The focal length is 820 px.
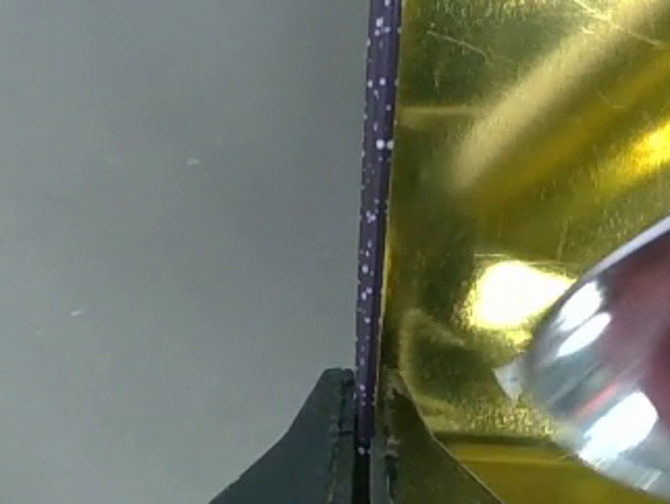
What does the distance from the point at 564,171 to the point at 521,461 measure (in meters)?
0.068

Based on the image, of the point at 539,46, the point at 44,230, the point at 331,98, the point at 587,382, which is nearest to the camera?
the point at 587,382

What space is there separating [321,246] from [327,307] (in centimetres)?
1.7

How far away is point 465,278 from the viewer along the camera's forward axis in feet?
0.609

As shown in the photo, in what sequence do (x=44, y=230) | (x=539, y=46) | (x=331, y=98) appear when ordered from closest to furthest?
(x=539, y=46) → (x=331, y=98) → (x=44, y=230)

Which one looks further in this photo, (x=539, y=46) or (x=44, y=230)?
(x=44, y=230)

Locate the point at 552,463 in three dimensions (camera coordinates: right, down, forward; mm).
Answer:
(51, 50, 188)

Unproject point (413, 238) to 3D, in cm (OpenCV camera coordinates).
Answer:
(1.8, -0.3, 18.4)

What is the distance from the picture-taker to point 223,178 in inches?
8.83

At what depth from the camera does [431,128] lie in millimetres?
178

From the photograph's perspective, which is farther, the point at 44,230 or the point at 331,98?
the point at 44,230

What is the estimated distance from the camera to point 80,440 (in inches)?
9.70

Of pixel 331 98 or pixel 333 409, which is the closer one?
pixel 333 409

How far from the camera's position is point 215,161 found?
224mm

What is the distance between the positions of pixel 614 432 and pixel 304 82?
0.432ft

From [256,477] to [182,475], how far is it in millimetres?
156

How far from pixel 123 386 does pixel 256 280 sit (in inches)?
2.11

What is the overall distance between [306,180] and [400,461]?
131mm

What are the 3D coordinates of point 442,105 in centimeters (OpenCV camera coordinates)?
(2.3, -3.2, 17.6)

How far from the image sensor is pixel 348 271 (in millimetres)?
220

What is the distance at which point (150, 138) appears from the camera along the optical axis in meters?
0.228

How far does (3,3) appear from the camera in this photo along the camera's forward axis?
232 millimetres

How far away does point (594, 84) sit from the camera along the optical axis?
0.173 meters
